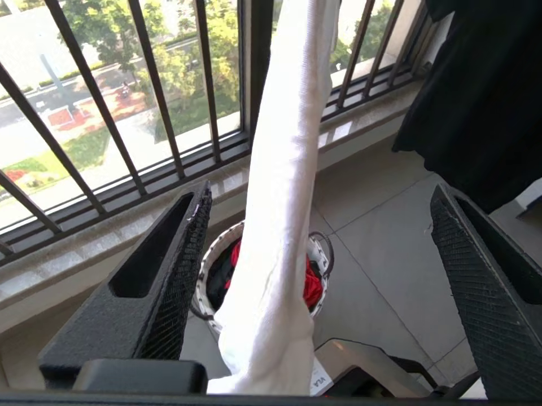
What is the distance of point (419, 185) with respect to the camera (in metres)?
1.46

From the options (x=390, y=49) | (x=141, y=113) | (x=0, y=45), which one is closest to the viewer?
(x=0, y=45)

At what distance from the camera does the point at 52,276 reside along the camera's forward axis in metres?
0.90

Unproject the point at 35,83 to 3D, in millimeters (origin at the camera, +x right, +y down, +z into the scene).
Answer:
(-402, -206, 661)

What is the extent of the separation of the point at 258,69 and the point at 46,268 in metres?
0.70

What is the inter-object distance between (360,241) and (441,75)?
2.264 feet

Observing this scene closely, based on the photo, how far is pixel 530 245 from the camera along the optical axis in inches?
56.37

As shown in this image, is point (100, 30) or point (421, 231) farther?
point (421, 231)

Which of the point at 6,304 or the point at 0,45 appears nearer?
the point at 0,45

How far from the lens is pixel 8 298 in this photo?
869 millimetres

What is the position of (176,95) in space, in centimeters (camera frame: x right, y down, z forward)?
(-21.0, -24.6, 86.2)

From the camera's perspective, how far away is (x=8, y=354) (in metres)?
1.00

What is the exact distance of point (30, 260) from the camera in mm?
912

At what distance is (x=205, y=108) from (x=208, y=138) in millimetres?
115

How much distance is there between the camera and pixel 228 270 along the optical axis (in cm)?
95.8

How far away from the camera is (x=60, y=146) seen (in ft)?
2.49

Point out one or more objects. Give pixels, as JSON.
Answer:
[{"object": "red cloth", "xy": [312, 286]}, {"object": "garment", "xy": [283, 170]}, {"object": "laundry basket", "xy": [317, 254]}]

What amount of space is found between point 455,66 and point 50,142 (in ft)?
2.71
